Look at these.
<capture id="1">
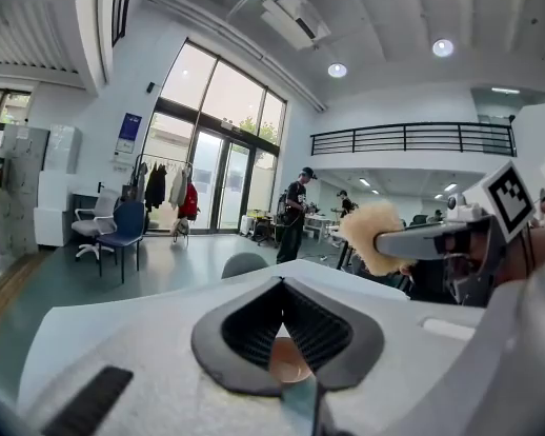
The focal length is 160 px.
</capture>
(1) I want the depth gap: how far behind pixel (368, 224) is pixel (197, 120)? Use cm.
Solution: Approx. 281 centimetres.
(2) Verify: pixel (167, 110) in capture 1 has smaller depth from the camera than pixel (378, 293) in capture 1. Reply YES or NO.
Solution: NO.
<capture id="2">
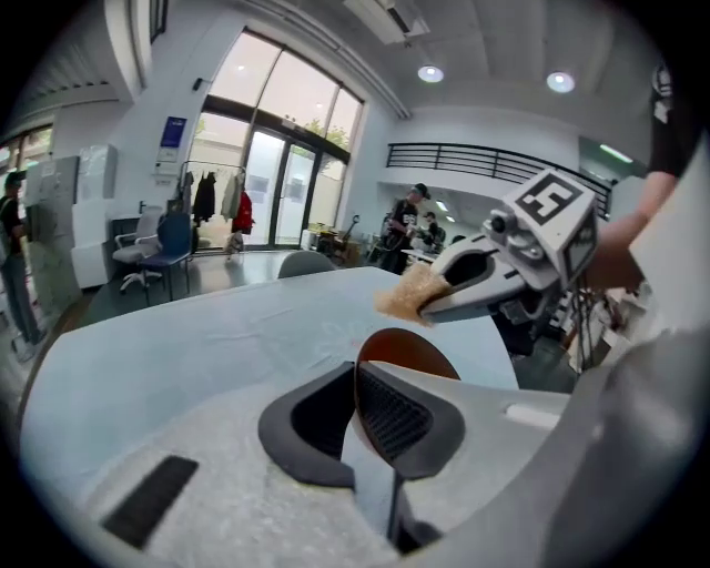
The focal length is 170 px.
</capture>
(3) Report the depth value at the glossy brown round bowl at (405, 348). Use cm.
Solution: Approx. 15 centimetres.
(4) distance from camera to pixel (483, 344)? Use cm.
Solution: Approx. 37 centimetres.
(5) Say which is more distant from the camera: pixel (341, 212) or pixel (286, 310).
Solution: Pixel (341, 212).
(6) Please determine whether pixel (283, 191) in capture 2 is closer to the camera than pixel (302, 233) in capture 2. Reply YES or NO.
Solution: YES.
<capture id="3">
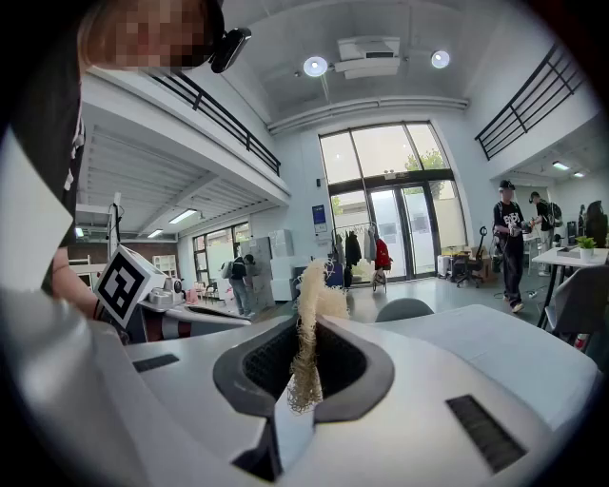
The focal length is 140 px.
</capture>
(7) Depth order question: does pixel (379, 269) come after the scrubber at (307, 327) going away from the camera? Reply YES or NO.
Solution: YES.
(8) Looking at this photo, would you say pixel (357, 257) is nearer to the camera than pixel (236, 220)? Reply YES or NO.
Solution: YES.
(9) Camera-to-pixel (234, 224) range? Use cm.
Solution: Approx. 425 centimetres.
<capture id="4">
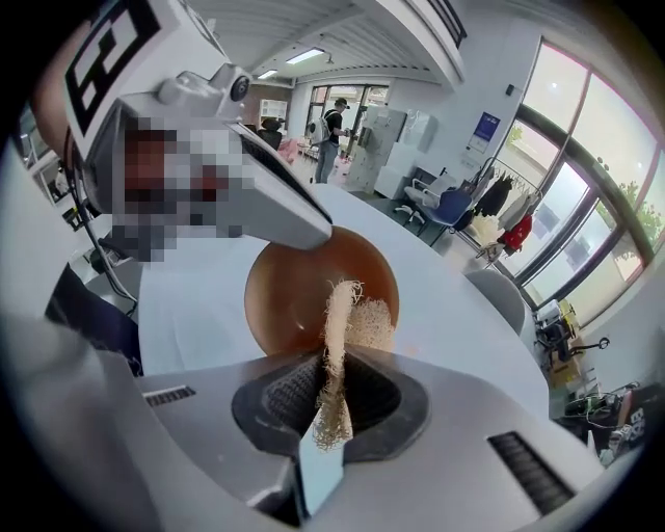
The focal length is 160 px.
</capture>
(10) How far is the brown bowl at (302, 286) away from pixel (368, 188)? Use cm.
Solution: Approx. 349 centimetres.
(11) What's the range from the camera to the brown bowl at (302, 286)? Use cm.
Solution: Approx. 13 centimetres.
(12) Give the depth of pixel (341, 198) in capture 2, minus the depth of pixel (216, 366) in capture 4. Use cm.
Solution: 393 centimetres.
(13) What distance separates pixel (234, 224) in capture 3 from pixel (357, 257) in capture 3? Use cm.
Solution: Approx. 375 centimetres.
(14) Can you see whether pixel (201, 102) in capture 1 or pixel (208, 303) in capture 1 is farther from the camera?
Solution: Pixel (201, 102) in capture 1.
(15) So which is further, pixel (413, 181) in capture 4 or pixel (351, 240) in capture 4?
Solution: Pixel (413, 181) in capture 4.
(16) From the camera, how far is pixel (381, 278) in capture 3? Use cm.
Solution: Approx. 287 centimetres.
